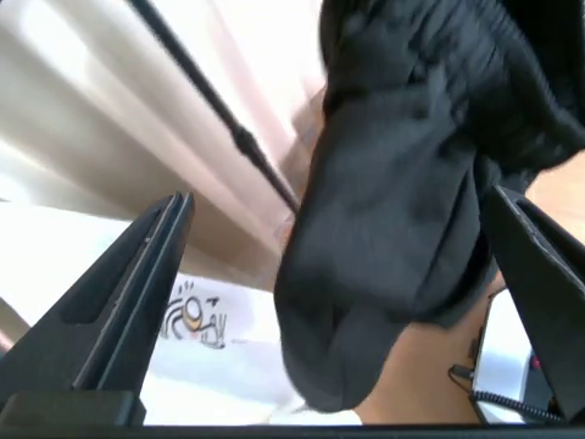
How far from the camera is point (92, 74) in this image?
0.619m

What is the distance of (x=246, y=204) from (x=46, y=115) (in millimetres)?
605

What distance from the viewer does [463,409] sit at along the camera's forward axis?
1.105m

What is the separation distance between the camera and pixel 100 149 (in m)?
0.653

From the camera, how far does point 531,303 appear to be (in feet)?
0.434

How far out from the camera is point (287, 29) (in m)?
0.992

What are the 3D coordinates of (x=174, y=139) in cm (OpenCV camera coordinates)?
(-23.6, -16.1, 81.0)

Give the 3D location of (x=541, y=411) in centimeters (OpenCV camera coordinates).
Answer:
(54.0, 41.6, 83.0)

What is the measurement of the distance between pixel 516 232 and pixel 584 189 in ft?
4.517

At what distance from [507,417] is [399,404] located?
379mm

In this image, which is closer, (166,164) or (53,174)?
(53,174)

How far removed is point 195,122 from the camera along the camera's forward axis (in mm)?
847

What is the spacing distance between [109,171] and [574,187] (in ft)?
4.380

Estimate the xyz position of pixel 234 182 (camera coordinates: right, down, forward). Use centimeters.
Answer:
(-14.9, -9.7, 104.0)

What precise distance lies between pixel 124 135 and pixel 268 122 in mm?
458

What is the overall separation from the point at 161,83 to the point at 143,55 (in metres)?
0.062

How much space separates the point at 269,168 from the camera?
2.393 feet

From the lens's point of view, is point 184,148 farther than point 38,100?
Yes

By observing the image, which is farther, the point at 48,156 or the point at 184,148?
the point at 184,148

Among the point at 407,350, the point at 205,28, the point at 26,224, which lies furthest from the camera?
the point at 407,350

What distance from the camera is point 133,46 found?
0.662 meters

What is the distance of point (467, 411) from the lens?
1098mm

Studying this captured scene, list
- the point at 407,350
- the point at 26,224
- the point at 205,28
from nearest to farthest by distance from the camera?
the point at 26,224
the point at 205,28
the point at 407,350
